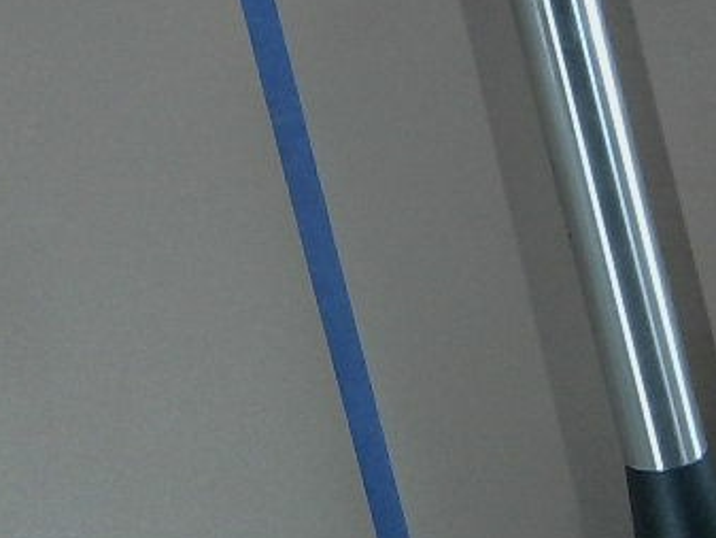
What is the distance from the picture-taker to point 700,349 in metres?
0.300

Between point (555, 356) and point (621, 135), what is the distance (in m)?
0.071

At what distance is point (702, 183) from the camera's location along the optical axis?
0.960 feet

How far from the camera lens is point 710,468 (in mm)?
289

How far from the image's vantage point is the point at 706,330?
0.299m

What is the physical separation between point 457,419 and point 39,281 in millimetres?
133

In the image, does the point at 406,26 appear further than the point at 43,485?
No

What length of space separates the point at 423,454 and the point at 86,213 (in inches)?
4.94

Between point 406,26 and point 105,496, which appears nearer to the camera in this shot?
point 406,26

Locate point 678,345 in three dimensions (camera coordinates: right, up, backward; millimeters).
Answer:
(93, -22, -284)

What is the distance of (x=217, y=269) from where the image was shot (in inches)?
11.75

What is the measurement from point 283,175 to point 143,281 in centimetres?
5.3

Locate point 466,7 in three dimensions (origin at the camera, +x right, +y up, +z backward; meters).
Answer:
(0.032, 0.076, -0.286)

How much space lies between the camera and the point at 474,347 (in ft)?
0.987

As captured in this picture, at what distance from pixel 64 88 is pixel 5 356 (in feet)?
0.272

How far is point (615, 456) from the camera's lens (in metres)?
0.306

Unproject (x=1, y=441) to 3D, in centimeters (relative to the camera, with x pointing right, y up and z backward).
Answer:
(-10.9, -5.2, -30.7)

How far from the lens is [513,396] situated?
0.303 metres

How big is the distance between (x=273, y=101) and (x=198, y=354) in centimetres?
8.0

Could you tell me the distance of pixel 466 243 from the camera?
29.6 cm
